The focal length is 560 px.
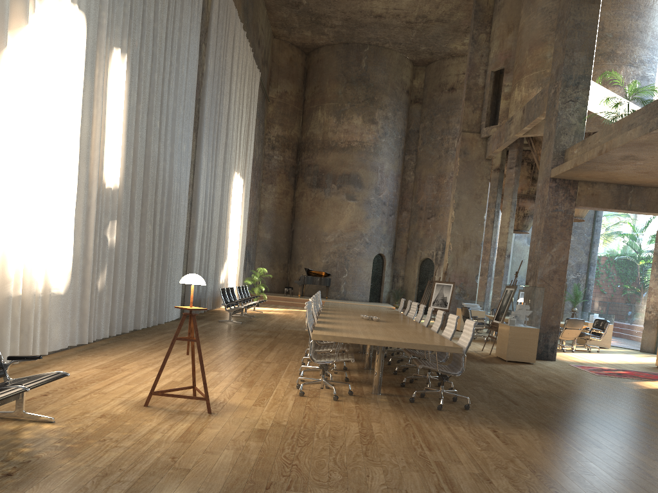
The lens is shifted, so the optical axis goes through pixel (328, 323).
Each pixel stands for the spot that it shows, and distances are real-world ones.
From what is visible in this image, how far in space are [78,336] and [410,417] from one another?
499 cm

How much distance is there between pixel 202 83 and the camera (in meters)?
13.9

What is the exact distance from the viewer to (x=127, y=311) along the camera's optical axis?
31.7ft

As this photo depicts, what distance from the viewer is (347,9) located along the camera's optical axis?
21636 mm

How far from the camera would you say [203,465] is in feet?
12.8

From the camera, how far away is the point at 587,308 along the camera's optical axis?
29.5 metres

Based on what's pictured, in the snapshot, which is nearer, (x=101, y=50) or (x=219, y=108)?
(x=101, y=50)

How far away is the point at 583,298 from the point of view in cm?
1847

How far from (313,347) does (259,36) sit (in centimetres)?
1870

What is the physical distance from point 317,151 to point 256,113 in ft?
16.2

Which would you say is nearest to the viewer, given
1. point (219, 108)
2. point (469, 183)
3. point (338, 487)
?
point (338, 487)

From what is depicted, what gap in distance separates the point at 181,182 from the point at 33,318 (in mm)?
6310

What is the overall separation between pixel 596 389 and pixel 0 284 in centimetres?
828

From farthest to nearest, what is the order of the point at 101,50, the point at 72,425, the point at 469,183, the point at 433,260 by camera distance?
1. the point at 433,260
2. the point at 469,183
3. the point at 101,50
4. the point at 72,425

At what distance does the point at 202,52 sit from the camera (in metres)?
13.6

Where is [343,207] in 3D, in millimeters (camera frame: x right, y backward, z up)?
(645, -25192, 5141)

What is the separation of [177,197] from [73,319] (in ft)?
16.3

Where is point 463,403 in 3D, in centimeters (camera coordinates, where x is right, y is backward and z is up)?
(163, -683, -98)

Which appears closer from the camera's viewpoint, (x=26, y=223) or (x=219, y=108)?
(x=26, y=223)

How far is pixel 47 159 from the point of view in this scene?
6703 millimetres

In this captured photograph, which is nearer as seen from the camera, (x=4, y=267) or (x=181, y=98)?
(x=4, y=267)

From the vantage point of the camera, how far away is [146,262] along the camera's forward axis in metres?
10.4

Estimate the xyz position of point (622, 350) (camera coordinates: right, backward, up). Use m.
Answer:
(8.53, -16.42, -0.82)
